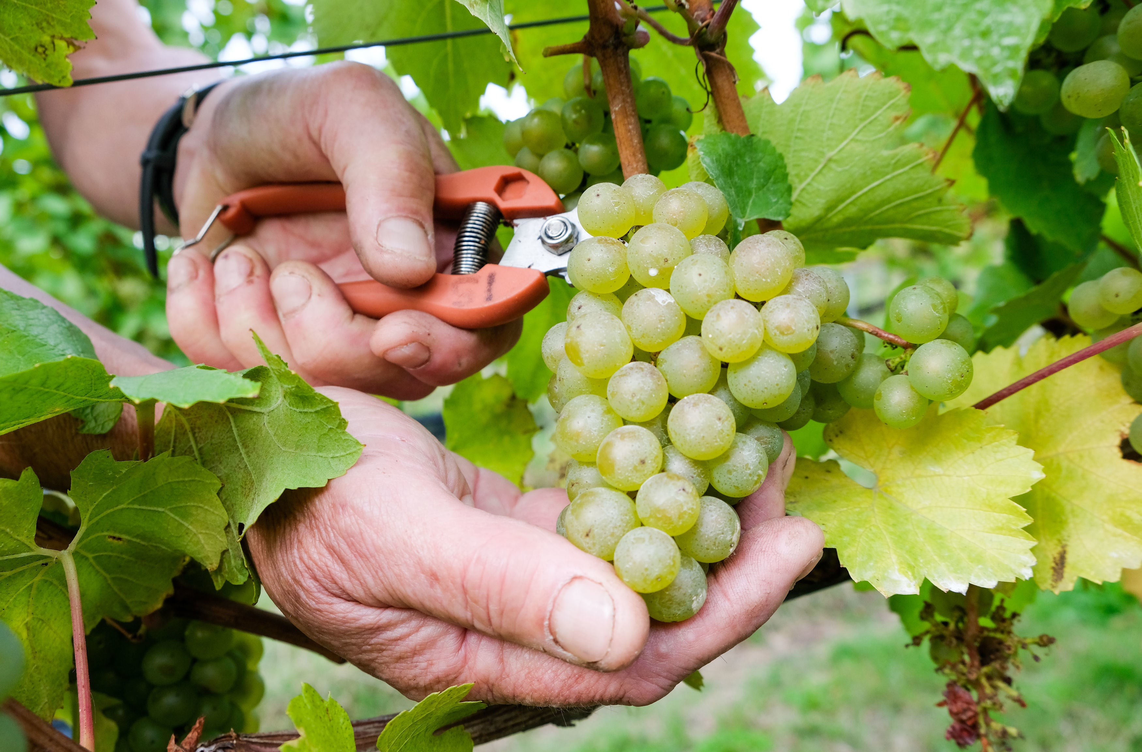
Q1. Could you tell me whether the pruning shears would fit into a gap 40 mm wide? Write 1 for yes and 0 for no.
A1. 0

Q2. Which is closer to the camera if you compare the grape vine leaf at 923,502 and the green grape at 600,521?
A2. green grape

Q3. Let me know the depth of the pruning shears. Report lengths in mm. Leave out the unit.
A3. 462

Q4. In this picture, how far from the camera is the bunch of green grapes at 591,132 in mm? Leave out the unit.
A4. 444

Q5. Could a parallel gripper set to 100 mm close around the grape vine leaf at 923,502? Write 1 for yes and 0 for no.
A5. 1

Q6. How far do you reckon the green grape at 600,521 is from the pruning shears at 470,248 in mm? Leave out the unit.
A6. 173

